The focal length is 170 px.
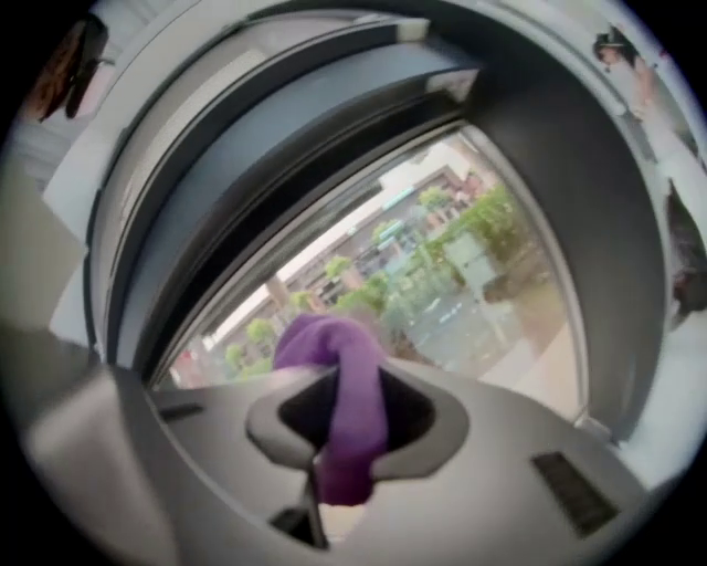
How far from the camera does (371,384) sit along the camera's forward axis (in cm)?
8.6

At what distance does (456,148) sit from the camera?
13.8 centimetres

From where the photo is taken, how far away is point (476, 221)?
0.141m

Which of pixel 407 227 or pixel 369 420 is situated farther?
pixel 407 227

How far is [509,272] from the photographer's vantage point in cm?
13.6

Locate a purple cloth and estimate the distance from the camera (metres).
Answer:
(347,387), 0.085 metres

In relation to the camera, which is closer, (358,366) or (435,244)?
(358,366)

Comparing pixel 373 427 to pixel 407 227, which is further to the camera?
pixel 407 227

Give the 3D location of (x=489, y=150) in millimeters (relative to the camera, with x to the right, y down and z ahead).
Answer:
(143, -138, 122)

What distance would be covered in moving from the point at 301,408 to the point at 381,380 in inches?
1.87

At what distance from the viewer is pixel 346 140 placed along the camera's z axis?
4.09 inches

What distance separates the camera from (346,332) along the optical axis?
0.101 m

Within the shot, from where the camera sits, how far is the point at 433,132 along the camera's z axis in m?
0.128

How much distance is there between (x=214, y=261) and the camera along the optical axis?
0.402 feet

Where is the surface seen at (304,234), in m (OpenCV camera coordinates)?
(-0.052, -0.044, 0.157)

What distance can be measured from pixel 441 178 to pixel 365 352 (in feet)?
0.570

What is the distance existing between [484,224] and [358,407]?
18.9 centimetres

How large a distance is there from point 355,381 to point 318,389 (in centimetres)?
2.2
